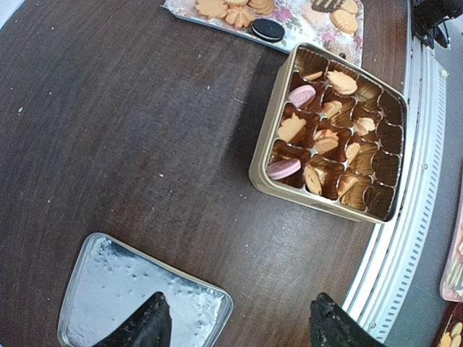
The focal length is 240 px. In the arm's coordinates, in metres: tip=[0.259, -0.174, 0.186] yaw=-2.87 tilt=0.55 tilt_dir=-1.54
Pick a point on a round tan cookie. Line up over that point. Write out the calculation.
Round tan cookie: at (344, 21)
Where the gripper would land: (217, 244)
Gap right in the picture ≈ 0.198 m
Gap up in the picture ≈ 0.342 m
Picture right, in the arm's axes = (cos(yaw), sin(yaw)) = (cos(-2.87), sin(-2.87)) = (-0.963, -0.268)
Picture up, in the arm's axes = (-sin(yaw), cos(yaw)) = (0.268, -0.963)
Move = gap right × picture right + gap up × picture up = 0.198 × (-0.963, -0.268) + 0.342 × (0.268, -0.963) = (-0.099, -0.382) m
New position = tip + move = (0.259, -0.174) + (-0.099, -0.382) = (0.160, -0.556) m
Distance to move = √((-0.099)² + (-0.382)²) = 0.395 m
Lined up to begin with (within 0.02 m)? 0.395 ≥ 0.02, so no
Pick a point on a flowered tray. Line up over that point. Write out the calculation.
Flowered tray: at (304, 24)
Where the gripper would land: (217, 244)
Gap right in the picture ≈ 0.125 m
Gap up in the picture ≈ 0.317 m
Picture right, in the arm's axes = (cos(yaw), sin(yaw)) = (cos(-2.87), sin(-2.87)) = (-0.963, -0.268)
Picture up, in the arm's axes = (-sin(yaw), cos(yaw)) = (0.268, -0.963)
Move = gap right × picture right + gap up × picture up = 0.125 × (-0.963, -0.268) + 0.317 × (0.268, -0.963) = (-0.035, -0.339) m
New position = tip + move = (0.259, -0.174) + (-0.035, -0.339) = (0.224, -0.513) m
Distance to move = √((-0.035)² + (-0.339)²) = 0.341 m
Lined up to begin with (within 0.02 m)? 0.341 ≥ 0.02, so no
